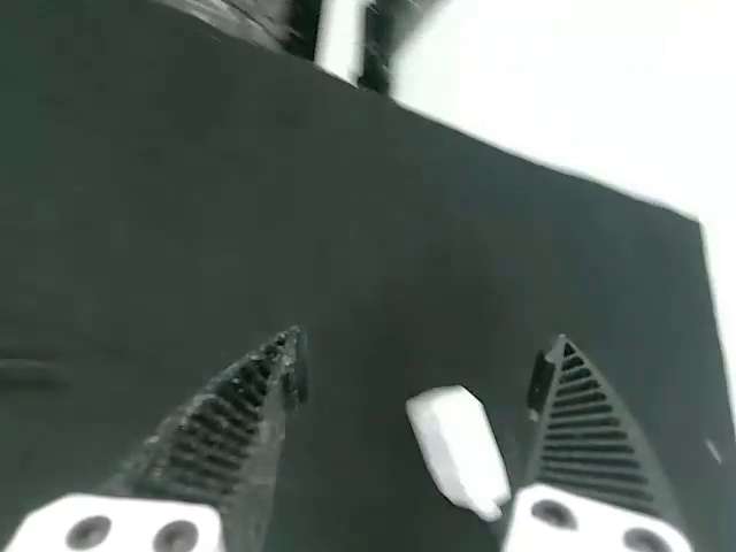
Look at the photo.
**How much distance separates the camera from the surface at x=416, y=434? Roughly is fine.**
~232 mm

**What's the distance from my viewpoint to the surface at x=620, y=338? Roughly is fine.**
~296 mm

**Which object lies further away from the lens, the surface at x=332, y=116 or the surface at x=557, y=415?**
the surface at x=332, y=116

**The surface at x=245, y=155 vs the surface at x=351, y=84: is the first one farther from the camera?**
no

